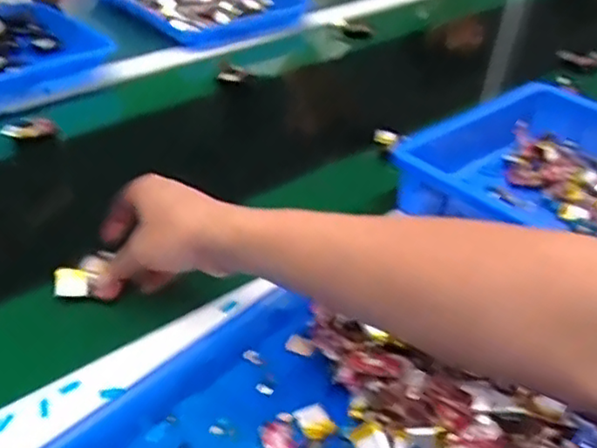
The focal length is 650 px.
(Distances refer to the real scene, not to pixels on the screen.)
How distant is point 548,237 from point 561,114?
1.259ft

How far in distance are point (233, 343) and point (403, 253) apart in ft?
0.505

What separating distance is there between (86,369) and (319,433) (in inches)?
6.35

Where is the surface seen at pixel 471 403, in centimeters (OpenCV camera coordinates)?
(9.9, 10.5, 39.4)

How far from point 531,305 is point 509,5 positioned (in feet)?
3.713

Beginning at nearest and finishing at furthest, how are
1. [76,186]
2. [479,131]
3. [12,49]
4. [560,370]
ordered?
[560,370], [479,131], [12,49], [76,186]

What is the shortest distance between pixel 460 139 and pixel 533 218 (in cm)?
12.2

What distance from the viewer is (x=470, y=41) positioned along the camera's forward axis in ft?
5.650

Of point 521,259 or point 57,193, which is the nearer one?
point 521,259

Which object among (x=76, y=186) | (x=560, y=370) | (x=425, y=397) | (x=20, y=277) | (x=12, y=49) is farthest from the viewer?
(x=20, y=277)

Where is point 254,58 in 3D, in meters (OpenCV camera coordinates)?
(-0.069, -0.257, 1.017)

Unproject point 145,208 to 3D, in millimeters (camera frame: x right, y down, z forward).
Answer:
(-108, -11, 451)

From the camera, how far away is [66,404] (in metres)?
0.408

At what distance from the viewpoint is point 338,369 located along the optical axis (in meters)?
0.425

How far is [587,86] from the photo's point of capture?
0.950 metres

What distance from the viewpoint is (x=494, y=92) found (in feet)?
5.390

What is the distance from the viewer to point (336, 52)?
100.2 centimetres

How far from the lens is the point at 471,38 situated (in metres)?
1.702

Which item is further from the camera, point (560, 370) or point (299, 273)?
point (299, 273)

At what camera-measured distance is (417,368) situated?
0.409 metres

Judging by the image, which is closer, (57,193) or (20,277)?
(57,193)

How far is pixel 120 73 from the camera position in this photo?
80.5 cm

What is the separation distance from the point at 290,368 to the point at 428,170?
211 mm
